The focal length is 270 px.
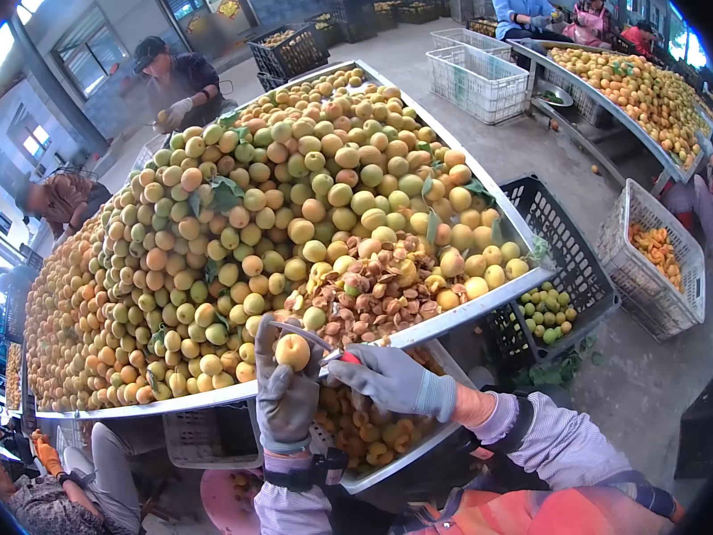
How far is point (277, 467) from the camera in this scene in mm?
262

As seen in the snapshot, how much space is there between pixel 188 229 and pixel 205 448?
70.1 centimetres

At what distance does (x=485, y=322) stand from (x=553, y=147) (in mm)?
1084

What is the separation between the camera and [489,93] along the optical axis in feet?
3.475

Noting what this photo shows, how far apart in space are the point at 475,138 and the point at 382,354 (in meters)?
1.332

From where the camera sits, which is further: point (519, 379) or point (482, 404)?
point (519, 379)

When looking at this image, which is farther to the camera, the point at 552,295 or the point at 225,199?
the point at 552,295

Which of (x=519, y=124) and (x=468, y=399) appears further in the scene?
(x=519, y=124)

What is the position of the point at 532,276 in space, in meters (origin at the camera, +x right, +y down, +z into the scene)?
(0.283, 0.015, 0.375)

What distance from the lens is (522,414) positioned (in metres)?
0.226

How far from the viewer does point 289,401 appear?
0.920 feet

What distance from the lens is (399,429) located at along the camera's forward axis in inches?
20.36

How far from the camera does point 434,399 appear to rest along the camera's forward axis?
0.241 meters

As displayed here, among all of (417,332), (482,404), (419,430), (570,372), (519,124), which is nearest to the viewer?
(482,404)

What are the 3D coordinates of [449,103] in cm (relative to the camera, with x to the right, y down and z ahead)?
(55.1, -95.7, 133.5)

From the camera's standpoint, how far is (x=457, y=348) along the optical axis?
77.6cm

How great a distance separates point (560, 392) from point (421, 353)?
53.9cm

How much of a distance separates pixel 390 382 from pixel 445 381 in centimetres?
6.0

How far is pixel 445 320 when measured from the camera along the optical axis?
37.6cm

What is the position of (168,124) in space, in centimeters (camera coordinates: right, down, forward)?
(-76.6, -59.2, 81.4)

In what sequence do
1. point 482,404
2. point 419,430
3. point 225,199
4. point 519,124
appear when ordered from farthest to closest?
1. point 519,124
2. point 419,430
3. point 225,199
4. point 482,404

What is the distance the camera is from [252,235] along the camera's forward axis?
0.473 m

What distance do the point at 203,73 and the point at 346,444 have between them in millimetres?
1535
